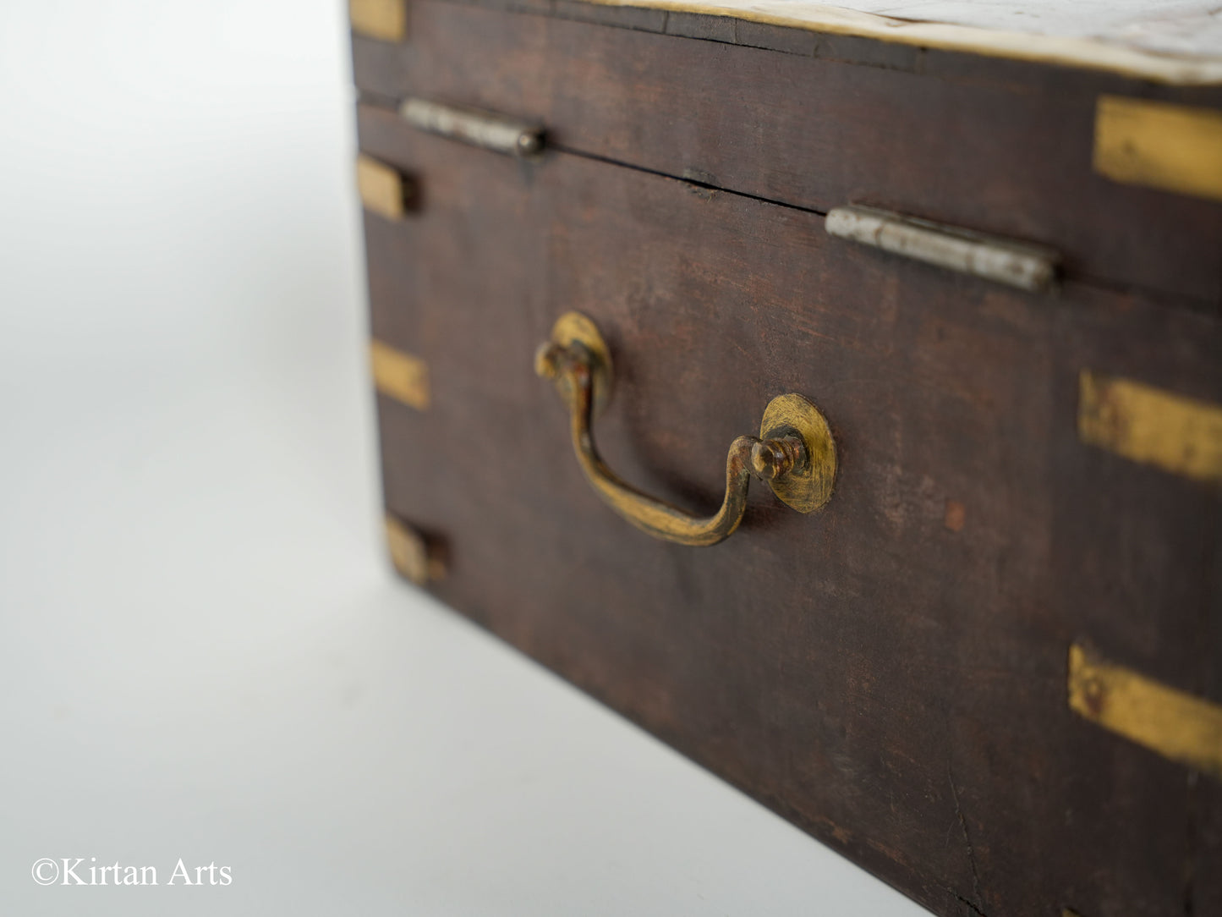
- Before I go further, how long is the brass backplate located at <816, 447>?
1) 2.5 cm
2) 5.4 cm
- 1)
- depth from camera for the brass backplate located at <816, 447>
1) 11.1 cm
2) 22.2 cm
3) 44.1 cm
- 3)
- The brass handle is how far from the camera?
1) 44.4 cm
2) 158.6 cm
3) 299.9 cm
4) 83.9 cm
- 1)
